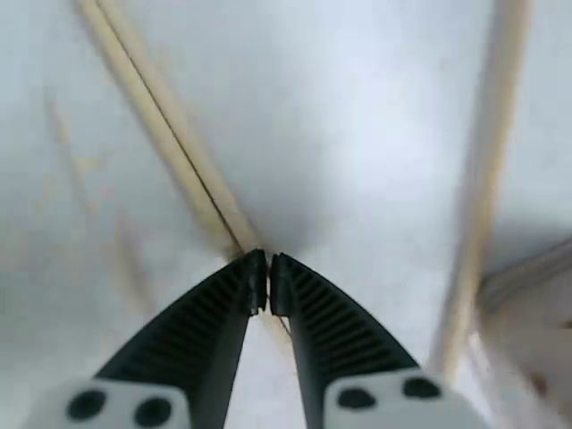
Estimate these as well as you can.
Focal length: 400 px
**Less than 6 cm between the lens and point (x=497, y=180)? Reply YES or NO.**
NO

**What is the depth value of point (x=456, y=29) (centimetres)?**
12.7

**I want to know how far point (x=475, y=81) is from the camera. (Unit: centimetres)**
13.0

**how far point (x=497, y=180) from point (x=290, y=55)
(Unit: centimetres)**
8.1

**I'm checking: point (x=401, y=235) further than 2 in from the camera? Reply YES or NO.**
YES

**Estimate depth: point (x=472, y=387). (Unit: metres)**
0.151

